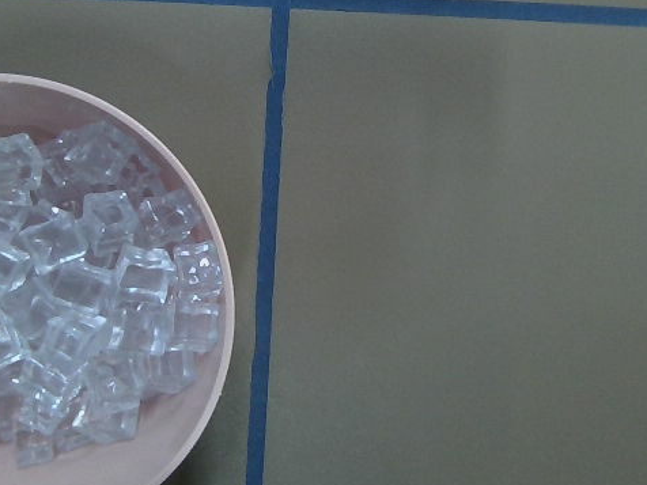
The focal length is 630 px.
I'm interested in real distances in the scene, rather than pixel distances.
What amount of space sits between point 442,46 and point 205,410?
0.231 metres

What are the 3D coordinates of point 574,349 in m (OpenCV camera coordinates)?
(0.143, 0.061, 0.371)

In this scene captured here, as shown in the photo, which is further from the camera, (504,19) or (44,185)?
(504,19)

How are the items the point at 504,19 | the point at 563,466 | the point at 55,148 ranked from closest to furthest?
the point at 55,148 → the point at 504,19 → the point at 563,466

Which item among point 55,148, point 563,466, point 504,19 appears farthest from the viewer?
point 563,466

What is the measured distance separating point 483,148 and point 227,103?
0.147 metres

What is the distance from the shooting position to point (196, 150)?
0.352m

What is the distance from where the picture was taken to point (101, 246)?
30.5 centimetres

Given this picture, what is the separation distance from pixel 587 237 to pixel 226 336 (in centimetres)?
21.8

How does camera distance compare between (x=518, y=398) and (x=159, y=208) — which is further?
(x=518, y=398)

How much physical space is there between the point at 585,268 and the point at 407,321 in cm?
10.5

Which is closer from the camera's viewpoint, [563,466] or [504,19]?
[504,19]

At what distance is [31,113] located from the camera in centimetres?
28.4

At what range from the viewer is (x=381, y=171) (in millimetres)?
357

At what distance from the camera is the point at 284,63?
34.9 centimetres

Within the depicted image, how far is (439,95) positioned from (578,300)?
141 mm

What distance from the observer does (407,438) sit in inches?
14.66

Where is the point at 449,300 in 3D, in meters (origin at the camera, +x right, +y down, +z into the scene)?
(0.072, 0.033, 0.365)

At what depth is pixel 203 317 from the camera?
305 mm

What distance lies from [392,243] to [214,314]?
11.4 cm

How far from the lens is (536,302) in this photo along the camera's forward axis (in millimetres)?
367

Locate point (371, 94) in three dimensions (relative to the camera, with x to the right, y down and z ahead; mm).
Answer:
(27, -84, 352)

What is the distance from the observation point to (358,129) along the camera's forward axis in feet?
1.162
